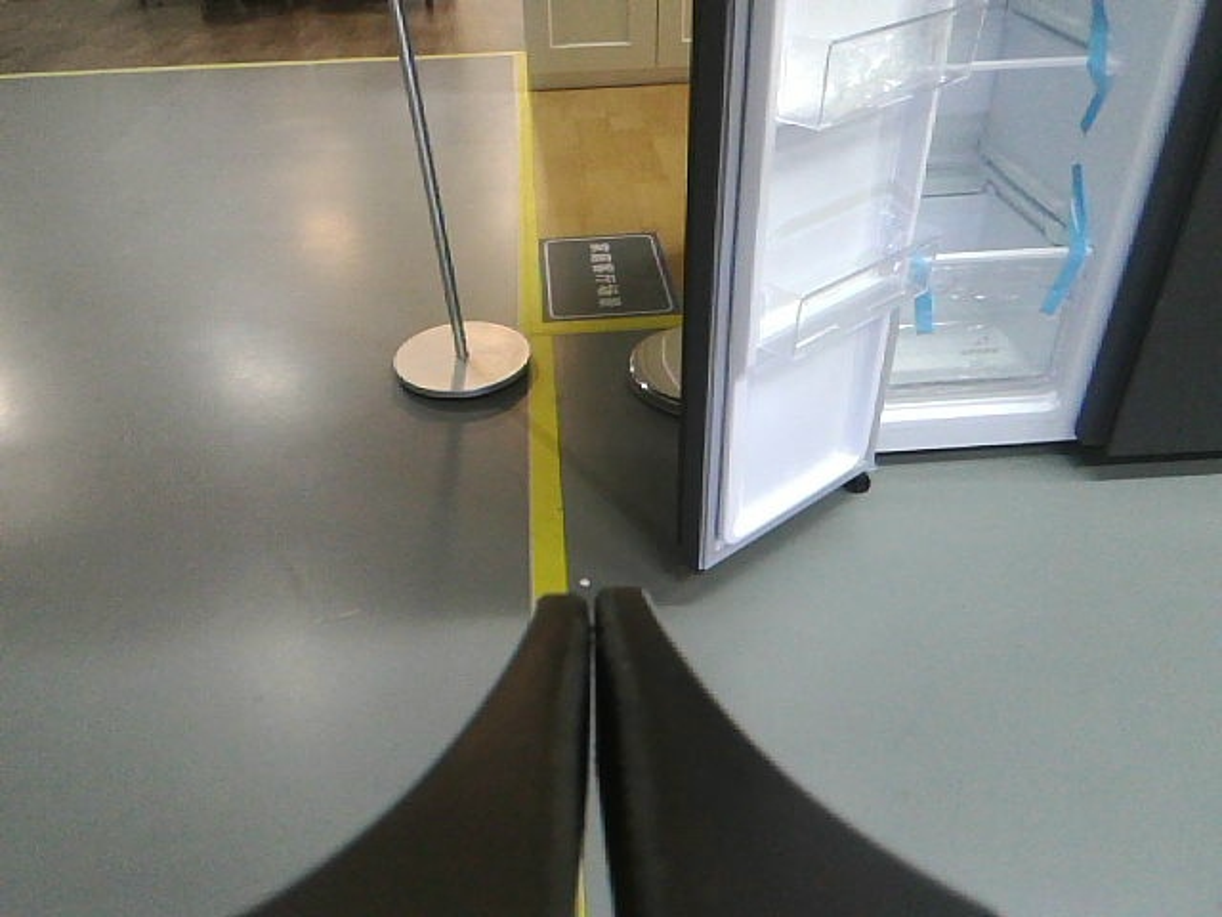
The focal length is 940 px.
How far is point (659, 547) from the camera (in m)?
1.56
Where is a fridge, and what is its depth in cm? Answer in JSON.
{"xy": [892, 190], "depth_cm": 116.9}
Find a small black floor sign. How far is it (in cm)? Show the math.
Pixel: (596, 276)
Opposite edges: (544, 280), (666, 272)
Apparent span = √((666 − 544)² + (280 − 272)²) = 122 px
Actual span ≈ 28.5 cm
Depth = focal length × actual span / apparent span = 940 × 28.5 / 122 = 219.6 cm
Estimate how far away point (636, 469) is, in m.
1.75
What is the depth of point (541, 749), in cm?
7.6
